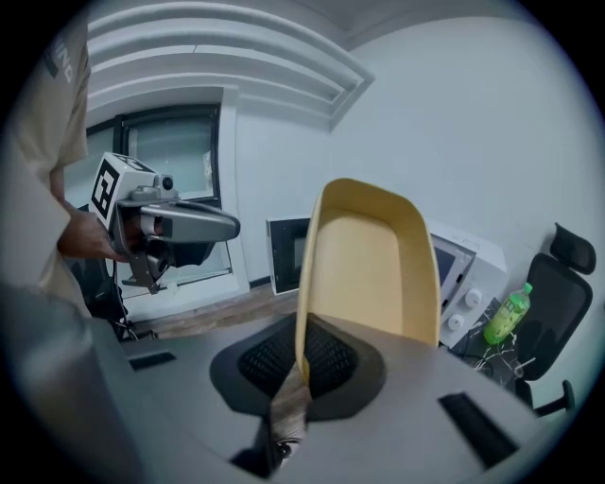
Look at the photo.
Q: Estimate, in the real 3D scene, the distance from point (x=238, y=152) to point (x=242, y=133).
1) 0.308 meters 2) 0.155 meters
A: 2)
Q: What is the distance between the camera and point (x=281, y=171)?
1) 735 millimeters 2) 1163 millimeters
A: 2)
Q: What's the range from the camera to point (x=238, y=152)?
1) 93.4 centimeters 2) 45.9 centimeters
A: 1)
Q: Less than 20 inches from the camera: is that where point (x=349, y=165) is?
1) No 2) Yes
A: 1)
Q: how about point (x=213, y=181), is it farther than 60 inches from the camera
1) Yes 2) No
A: 2)
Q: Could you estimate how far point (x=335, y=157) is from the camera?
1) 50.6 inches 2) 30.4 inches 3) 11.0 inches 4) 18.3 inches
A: 1)
